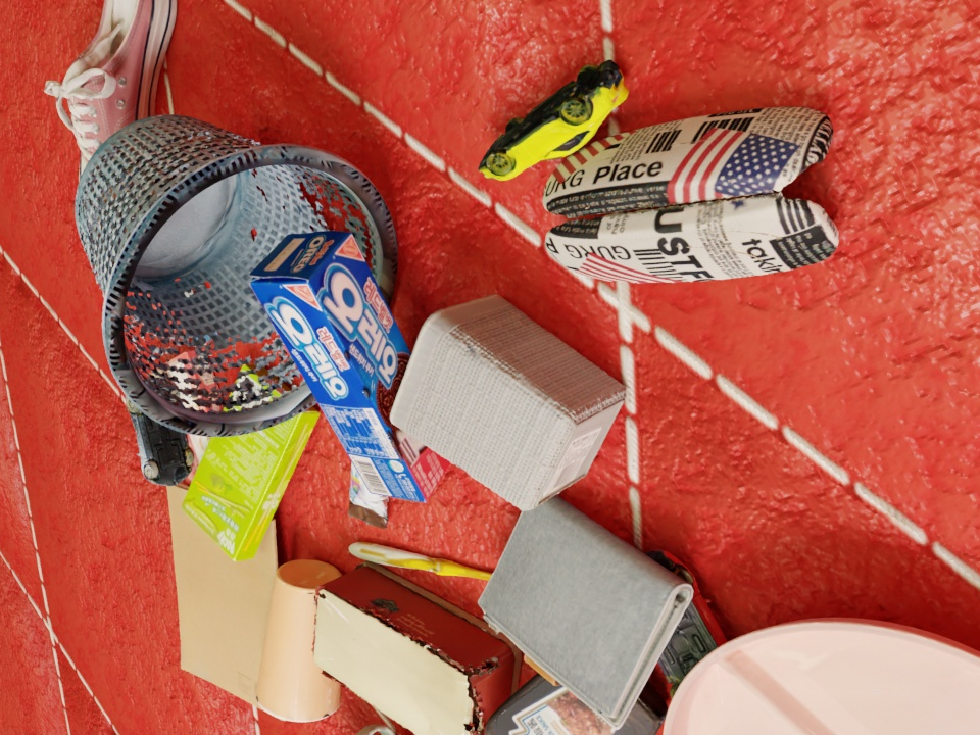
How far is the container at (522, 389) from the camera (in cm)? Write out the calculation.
Endpoints: (416, 338), (597, 455)
Actual size ≈ 13.9 cm
Size in pixels = √((597 − 416)² + (455 − 338)²) = 216 px
Focal length ≈ 940 px
Depth = focal length × actual size / size in pixels = 940 × 13.9 / 216 = 60.5 cm
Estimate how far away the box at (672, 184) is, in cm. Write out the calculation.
Endpoints: (545, 247), (829, 219)
Actual size ≈ 16.0 cm
Size in pixels = √((829 − 545)² + (247 − 219)²) = 285 px
Depth = focal length × actual size / size in pixels = 940 × 16.0 / 285 = 52.8 cm
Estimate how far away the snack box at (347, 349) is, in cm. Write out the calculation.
Endpoints: (287, 236), (429, 496)
Actual size ≈ 20.6 cm
Size in pixels = √((429 − 287)² + (496 − 236)²) = 296 px
Depth = focal length × actual size / size in pixels = 940 × 20.6 / 296 = 65.4 cm
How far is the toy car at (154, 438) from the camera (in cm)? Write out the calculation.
Endpoints: (128, 397), (146, 479)
Actual size ≈ 8.1 cm
Size in pixels = √((146 − 128)² + (479 − 397)²) = 84 px
Depth = focal length × actual size / size in pixels = 940 × 8.1 / 84 = 90.6 cm
